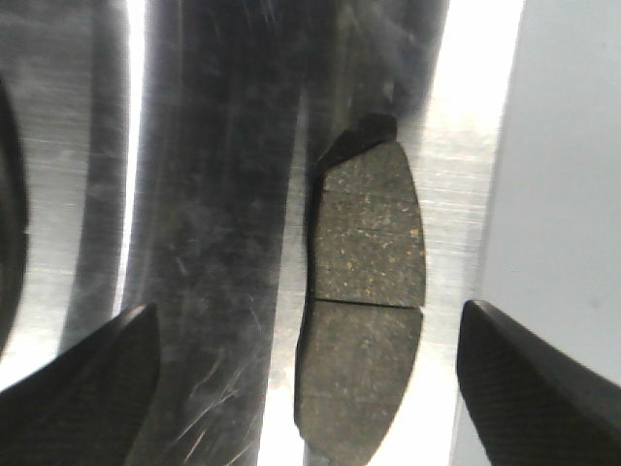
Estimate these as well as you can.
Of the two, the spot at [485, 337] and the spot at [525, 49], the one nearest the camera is the spot at [485, 337].
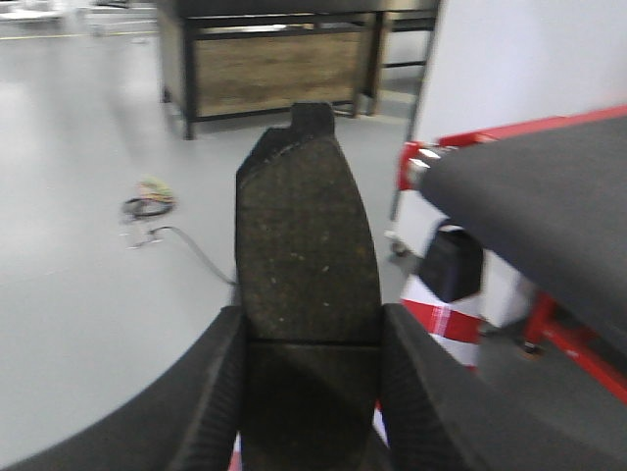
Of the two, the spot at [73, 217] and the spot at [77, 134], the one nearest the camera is the spot at [73, 217].
